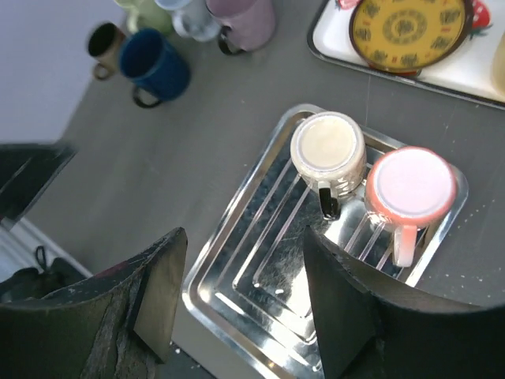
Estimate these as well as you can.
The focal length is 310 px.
For a person standing opposite the camera and facing it, which side of the handle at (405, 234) is the brown mug at (106, 39) on from their point of view, right or left? Answer in JSON.
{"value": "right"}

Pulled directly away from the camera, would the handle lead the way ahead of the blue mug at (140, 55)? Answer in JSON.
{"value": "no"}

Measuring distance in pixels from the image's bottom edge, which of the blue mug at (140, 55) or the handle is farther? Answer in JSON.
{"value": "the blue mug"}

To push the handle closer to the brown mug at (106, 39), which way in the camera image should the gripper shove it, left or right? Answer in JSON.
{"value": "left"}

If a robot cleared objects in order of distance from the camera, nearest first, would the brown mug at (106, 39) be cleared before the handle? Answer in JSON.
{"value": "no"}

Trimming the picture strip by strip from its top, does the handle survive longer than the blue mug at (140, 55)? Answer in JSON.
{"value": "yes"}

